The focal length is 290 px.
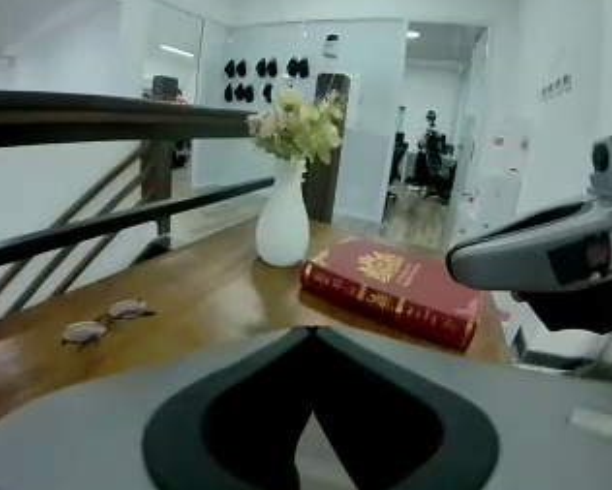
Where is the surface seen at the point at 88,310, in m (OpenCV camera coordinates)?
(-0.293, 0.100, 0.347)

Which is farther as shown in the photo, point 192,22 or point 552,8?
point 192,22

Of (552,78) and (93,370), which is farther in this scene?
(552,78)

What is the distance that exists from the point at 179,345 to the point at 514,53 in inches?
137.46

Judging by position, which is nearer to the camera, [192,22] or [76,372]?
[76,372]

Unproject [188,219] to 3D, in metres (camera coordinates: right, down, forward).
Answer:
(-1.156, -0.226, 2.757)

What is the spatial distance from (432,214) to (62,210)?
423.9cm

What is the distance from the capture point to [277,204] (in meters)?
0.519

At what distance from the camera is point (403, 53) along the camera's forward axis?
2635mm

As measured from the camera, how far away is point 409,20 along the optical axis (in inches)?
95.50

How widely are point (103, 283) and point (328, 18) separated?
3.570 m

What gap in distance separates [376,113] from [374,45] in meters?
0.784

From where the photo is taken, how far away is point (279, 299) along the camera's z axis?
1.499ft

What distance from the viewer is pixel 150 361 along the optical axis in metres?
0.302

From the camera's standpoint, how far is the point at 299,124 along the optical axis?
0.449 meters

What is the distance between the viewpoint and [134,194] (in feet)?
6.496

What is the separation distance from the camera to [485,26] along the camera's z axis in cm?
215.5
